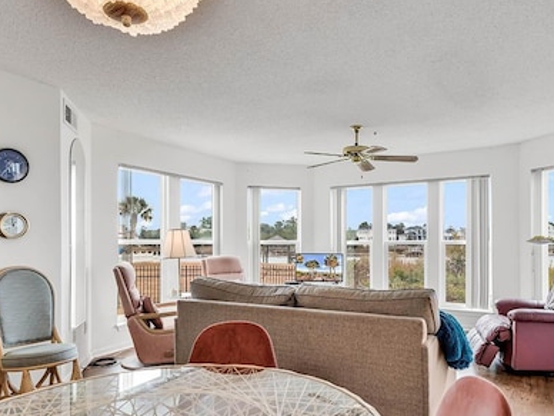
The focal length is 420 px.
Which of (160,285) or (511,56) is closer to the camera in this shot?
(511,56)

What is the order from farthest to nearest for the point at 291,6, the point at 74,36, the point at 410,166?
the point at 410,166, the point at 74,36, the point at 291,6

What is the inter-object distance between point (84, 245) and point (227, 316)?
223 cm

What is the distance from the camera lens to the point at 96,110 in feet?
13.4

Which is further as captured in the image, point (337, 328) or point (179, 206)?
point (179, 206)

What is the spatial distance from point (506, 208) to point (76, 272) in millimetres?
5039

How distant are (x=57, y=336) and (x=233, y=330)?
1.84 meters

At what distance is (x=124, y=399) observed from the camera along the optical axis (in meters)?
1.47

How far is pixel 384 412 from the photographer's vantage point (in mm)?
2293

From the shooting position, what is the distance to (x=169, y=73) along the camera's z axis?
3121mm

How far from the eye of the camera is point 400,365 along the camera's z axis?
2264 millimetres

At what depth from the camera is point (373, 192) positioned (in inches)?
253

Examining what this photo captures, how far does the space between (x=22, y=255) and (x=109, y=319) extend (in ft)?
5.26

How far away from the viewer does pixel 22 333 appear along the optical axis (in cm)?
303

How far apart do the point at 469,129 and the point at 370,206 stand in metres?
2.24

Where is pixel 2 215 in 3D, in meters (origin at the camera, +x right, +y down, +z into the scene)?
(-1.97, 0.07, 3.16)

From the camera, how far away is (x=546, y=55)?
2.68m

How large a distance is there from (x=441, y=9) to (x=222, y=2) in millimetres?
1124

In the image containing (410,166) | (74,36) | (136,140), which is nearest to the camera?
(74,36)

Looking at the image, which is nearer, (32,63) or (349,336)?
(349,336)

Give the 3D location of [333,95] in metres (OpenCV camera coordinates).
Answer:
(0.48, -0.92, 3.50)

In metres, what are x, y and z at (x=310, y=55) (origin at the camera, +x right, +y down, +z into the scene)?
(0.23, -0.98, 2.77)

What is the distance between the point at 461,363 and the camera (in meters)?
2.60
